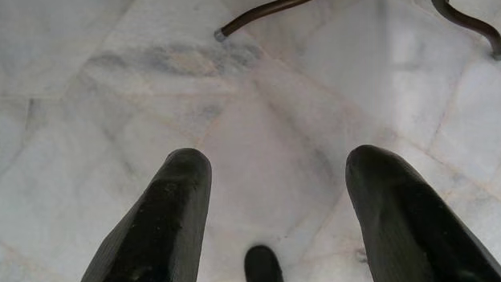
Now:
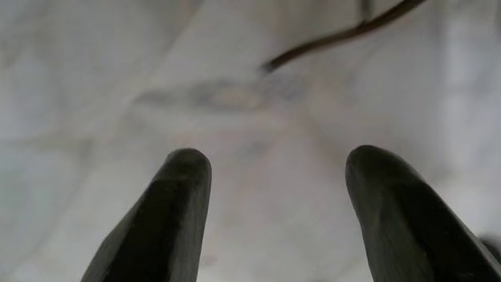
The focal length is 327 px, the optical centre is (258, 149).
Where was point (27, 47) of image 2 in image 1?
out of view
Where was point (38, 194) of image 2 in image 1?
out of view
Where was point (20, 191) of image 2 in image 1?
out of view
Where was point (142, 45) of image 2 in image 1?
[95, 7]
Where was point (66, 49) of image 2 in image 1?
[11, 7]
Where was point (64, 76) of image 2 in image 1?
[9, 35]
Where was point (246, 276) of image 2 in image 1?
hidden
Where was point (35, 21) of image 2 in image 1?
out of view
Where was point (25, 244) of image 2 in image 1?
out of view
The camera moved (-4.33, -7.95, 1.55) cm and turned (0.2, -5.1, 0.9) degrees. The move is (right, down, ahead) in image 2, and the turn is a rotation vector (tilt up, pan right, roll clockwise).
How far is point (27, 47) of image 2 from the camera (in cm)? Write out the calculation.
Same point in image 1: out of view, so can't triangulate
Depth ≈ 83.7 cm
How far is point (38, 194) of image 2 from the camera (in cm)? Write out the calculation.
Same point in image 1: out of view, so can't triangulate
Depth ≈ 77.7 cm
